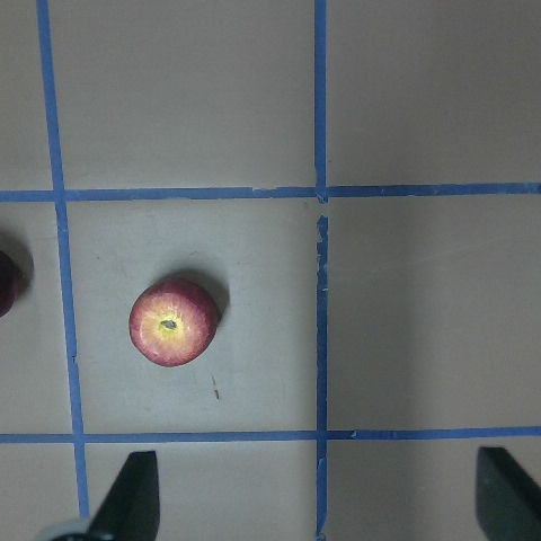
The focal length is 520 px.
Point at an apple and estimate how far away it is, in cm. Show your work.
Pixel: (174, 320)
Opposite edges: (142, 352), (204, 289)
Apparent size = √((204 - 142)² + (352 - 289)²) = 88 px
Actual size ≈ 7.5 cm
Distance = focal length · actual size / apparent size = 520 · 7.5 / 88 = 44.3 cm
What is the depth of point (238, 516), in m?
0.534
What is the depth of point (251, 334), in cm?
50.1
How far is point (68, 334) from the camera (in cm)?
50.2
